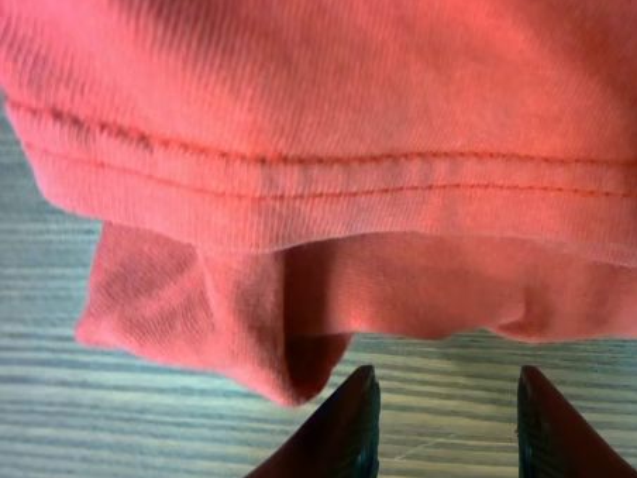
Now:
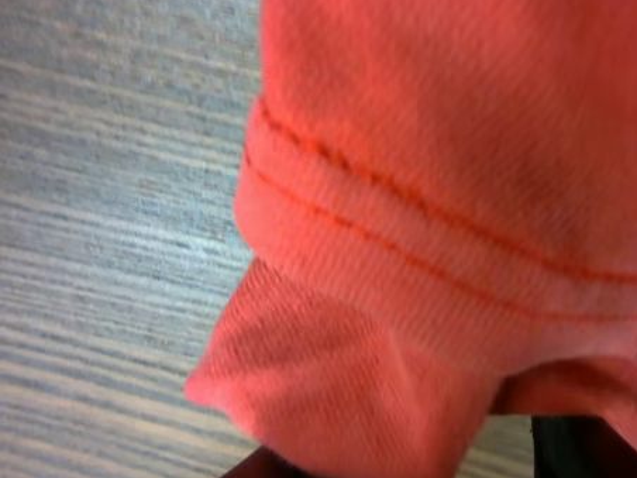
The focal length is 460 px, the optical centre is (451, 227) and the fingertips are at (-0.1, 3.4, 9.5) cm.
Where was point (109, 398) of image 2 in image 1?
[83, 378]
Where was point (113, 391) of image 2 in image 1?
[83, 371]
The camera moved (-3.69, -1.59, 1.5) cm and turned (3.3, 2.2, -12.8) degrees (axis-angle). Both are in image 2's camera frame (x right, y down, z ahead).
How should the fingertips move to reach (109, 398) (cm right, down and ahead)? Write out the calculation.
In image 1: (83, 378)
Lens distortion: small
With the camera's turn undone = (83, 378) rotated by (-3.3, -2.2, 12.8) degrees = (18, 321)
Parallax in x = 18 - 109 = -91 px
Pixels from centre = 18 - 451 = -433 px
Depth = (focal length * move right - pixels from centre * move ahead) / parallax = (460 * (-3.69) - (-433) * 1.5) / (-91) = (-1697.4 - (-649.5)) / (-91) = -1047.9 / (-91) = 11.5 cm
Right of the camera: about -8.7 cm
Down from the camera: about 4.3 cm
Offset = (right, down, depth) - fingertips = (-8.7, 4.3, 11.5) - (-0.1, 3.4, 9.5) = (-8.6, 0.9, 2.0) cm
Is that point where the fingertips would close? no
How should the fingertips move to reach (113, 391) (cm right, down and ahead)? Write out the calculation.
In image 1: (83, 371)
Lens distortion: small
With the camera's turn undone = (83, 371) rotated by (-3.3, -2.2, 12.8) degrees = (20, 314)
Parallax in x = 20 - 113 = -93 px
Pixels from centre = 20 - 451 = -431 px
Depth = (focal length * move right - pixels from centre * move ahead) / parallax = (460 * (-3.69) - (-431) * 1.5) / (-93) = (-1697.4 - (-646.5)) / (-93) = -1050.9 / (-93) = 11.3 cm
Right of the camera = (x - centre x) * depth / focal length = (113 - 451) * 11.3 / 460 = -8.3 cm
Down from the camera = (y - centre y) * depth / focal length = (391 - 227) * 11.3 / 460 = 4.0 cm
Offset = (right, down, depth) - fingertips = (-8.3, 4.0, 11.3) - (-0.1, 3.4, 9.5) = (-8.2, 0.6, 1.8) cm
Is that point where the fingertips would close? no
